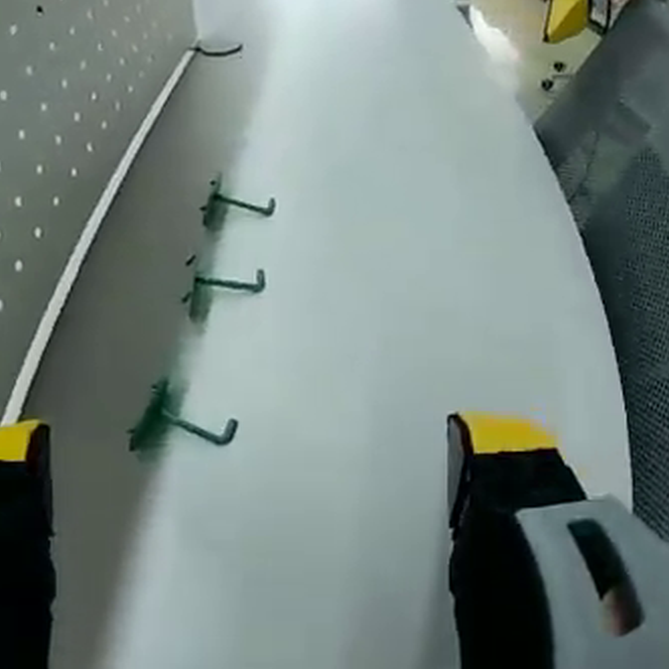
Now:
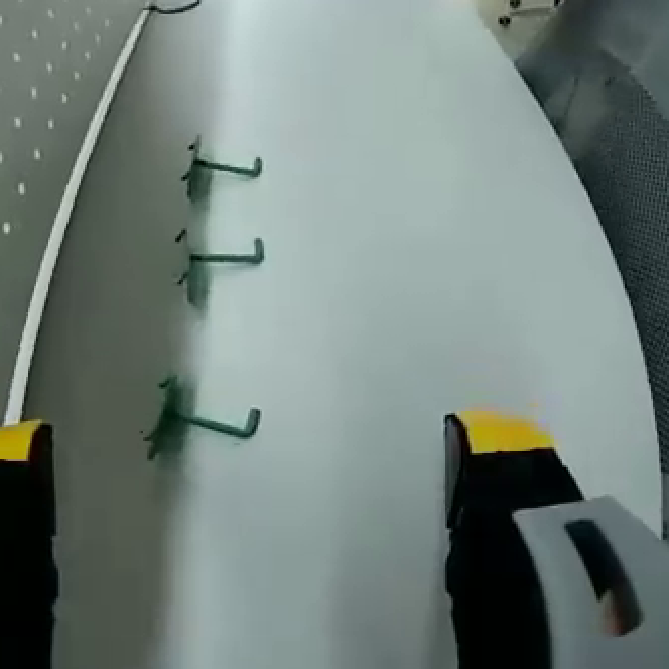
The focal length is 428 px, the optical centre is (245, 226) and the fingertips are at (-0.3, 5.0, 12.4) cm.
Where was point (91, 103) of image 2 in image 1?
[127, 135]
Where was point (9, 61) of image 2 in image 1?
[55, 87]
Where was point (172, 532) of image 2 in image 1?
[146, 523]
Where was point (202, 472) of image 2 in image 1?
[178, 470]
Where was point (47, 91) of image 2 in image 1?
[88, 118]
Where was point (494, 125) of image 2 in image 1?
[503, 185]
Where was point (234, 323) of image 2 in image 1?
[230, 341]
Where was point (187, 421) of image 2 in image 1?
[171, 422]
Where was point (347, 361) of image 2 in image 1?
[328, 387]
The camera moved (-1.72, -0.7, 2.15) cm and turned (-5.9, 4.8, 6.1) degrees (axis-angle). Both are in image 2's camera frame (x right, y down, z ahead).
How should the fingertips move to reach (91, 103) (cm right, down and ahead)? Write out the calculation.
In image 1: (127, 135)
Lens distortion: too large to triangulate
Depth by eye: about 29.3 cm
Right of the camera: about -11.4 cm
Down from the camera: about -9.1 cm
Offset = (right, down, depth) - fingertips = (-11.4, -9.1, 29.3) - (-0.3, 5.0, 12.4) = (-11.1, -14.1, 16.9) cm
Between the fingers? no
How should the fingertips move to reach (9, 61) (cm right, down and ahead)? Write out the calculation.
In image 1: (55, 87)
Lens distortion: too large to triangulate
Depth by eye: about 18.8 cm
Right of the camera: about -12.5 cm
Down from the camera: about -8.7 cm
Offset = (right, down, depth) - fingertips = (-12.5, -8.7, 18.8) - (-0.3, 5.0, 12.4) = (-12.2, -13.7, 6.4) cm
Between the fingers? no
